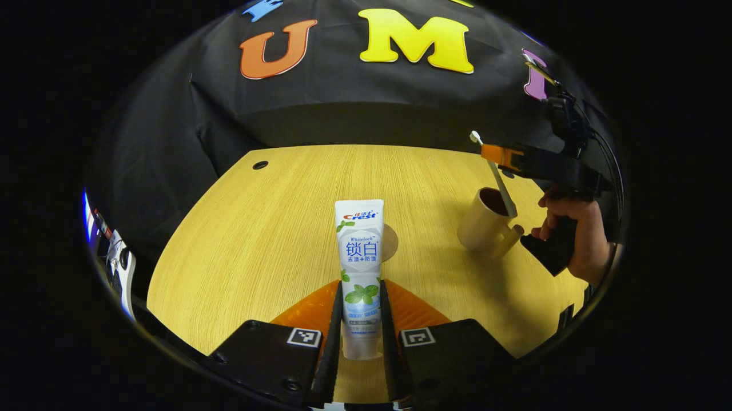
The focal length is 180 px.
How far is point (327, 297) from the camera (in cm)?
11.4
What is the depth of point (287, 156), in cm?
51.5
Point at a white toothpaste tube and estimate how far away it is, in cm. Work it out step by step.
Pixel: (359, 214)
Edge pixels: (341, 279), (380, 279)
Apparent span = 380 − 341 = 39 px
True span ≈ 2.7 cm
Depth = focal length × true span / apparent span = 180 × 2.7 / 39 = 12.5 cm
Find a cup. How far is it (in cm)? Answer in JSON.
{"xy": [486, 234], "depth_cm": 23.0}
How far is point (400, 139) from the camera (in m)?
0.542
